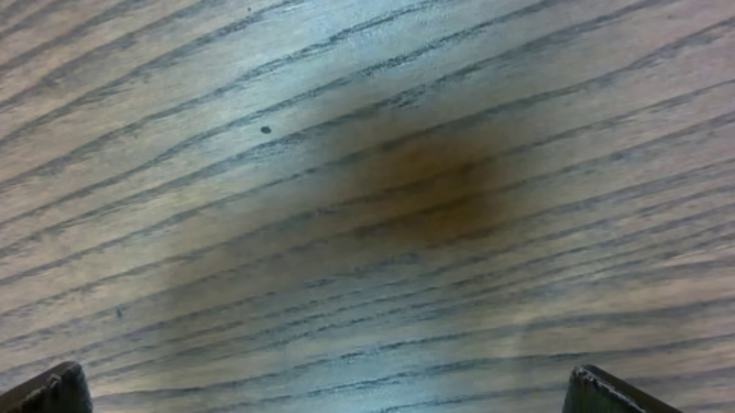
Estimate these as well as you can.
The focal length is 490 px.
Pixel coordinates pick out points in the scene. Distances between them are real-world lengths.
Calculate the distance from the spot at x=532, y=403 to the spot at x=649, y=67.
8.6 centimeters
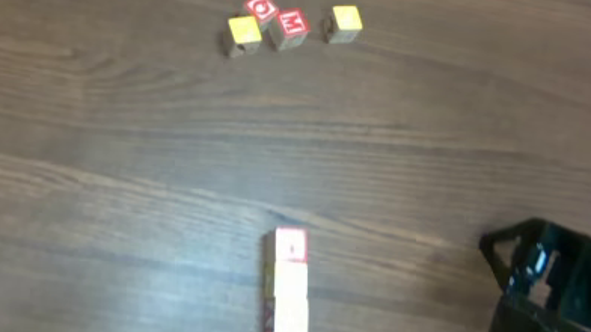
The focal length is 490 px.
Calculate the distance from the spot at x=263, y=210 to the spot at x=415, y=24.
31.9 centimeters
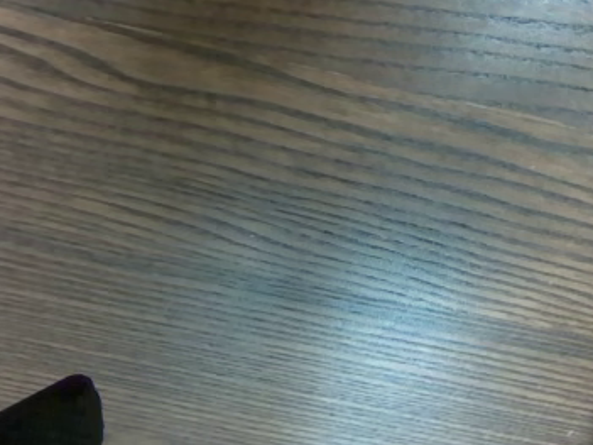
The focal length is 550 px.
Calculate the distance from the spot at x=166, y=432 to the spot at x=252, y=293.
8.1 centimeters
